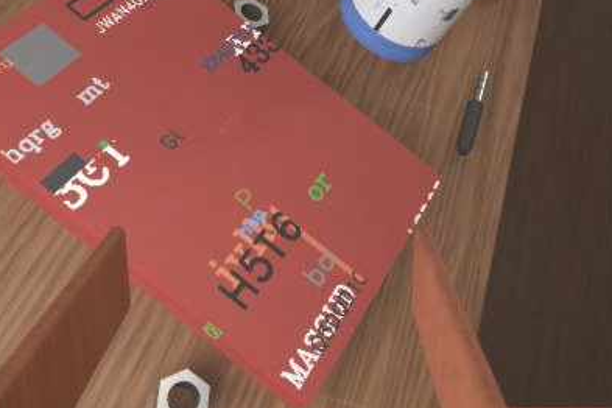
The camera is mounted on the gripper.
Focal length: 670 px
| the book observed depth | 29.6 centimetres |
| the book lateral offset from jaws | left: 4.5 centimetres |
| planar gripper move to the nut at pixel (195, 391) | left: 3.7 centimetres, down: 9.6 centimetres |
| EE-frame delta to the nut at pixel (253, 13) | left: 2.6 centimetres, up: 3.9 centimetres, forward: 24.8 centimetres |
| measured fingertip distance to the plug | 27.5 centimetres |
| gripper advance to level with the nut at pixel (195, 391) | 9.3 centimetres |
